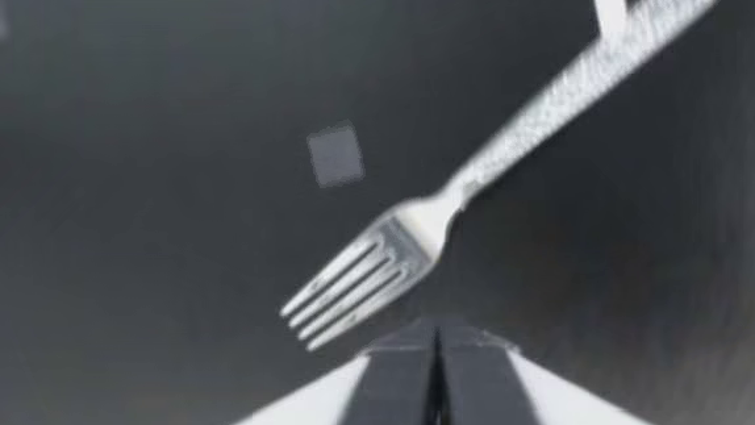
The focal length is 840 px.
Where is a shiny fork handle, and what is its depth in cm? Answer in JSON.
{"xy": [664, 12], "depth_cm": 27.3}
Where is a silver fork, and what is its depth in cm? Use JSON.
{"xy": [399, 249], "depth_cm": 30.4}
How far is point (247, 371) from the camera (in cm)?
33.1
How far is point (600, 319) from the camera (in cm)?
29.2
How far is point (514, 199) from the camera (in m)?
0.294
